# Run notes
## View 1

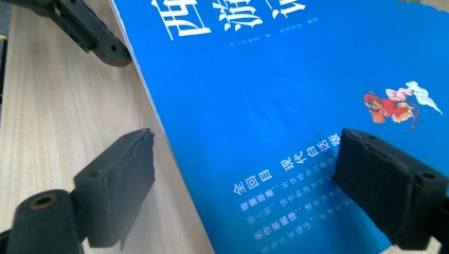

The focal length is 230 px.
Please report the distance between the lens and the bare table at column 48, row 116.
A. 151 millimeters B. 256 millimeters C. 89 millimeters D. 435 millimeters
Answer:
A. 151 millimeters
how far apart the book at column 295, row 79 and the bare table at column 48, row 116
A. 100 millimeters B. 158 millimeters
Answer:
B. 158 millimeters
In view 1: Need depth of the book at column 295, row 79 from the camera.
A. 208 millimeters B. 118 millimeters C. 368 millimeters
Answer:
B. 118 millimeters
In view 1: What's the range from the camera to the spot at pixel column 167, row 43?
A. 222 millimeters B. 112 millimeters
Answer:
B. 112 millimeters
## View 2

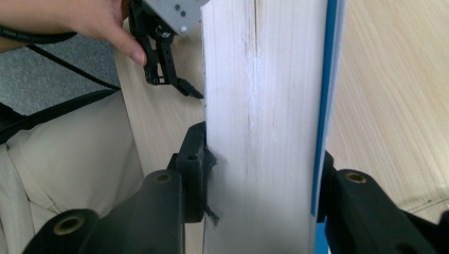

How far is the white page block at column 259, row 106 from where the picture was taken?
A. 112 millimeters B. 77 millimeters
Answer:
B. 77 millimeters
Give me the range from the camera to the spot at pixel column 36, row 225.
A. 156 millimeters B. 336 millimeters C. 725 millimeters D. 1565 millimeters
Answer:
B. 336 millimeters
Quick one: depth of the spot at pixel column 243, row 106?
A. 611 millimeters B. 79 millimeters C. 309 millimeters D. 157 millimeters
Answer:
B. 79 millimeters
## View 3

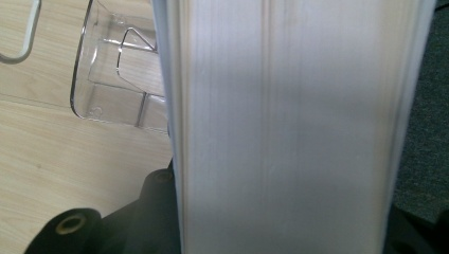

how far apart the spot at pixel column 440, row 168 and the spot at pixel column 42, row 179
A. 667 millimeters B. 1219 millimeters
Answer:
B. 1219 millimeters
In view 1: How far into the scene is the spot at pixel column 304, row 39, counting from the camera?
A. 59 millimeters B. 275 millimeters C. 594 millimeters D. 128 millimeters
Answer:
D. 128 millimeters
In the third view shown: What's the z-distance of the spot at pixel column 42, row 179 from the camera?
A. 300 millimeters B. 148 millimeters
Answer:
A. 300 millimeters
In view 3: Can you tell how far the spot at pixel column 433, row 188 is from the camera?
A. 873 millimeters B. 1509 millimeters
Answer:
A. 873 millimeters
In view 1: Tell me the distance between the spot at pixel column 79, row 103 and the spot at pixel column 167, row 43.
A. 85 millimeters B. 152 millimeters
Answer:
A. 85 millimeters
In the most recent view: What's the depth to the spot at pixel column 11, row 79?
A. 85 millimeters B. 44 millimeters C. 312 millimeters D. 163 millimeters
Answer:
C. 312 millimeters
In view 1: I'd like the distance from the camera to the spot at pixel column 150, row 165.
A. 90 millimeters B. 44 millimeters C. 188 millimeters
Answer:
A. 90 millimeters
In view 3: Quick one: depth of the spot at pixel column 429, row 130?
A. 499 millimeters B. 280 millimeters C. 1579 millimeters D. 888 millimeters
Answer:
D. 888 millimeters
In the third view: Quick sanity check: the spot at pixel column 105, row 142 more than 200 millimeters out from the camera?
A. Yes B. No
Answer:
A. Yes
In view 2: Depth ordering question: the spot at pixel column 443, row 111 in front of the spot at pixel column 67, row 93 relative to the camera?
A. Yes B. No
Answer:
A. Yes
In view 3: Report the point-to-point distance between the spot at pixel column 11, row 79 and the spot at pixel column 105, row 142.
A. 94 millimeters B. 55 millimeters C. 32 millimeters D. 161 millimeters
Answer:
D. 161 millimeters
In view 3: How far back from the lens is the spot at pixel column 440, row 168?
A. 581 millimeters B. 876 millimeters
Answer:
B. 876 millimeters
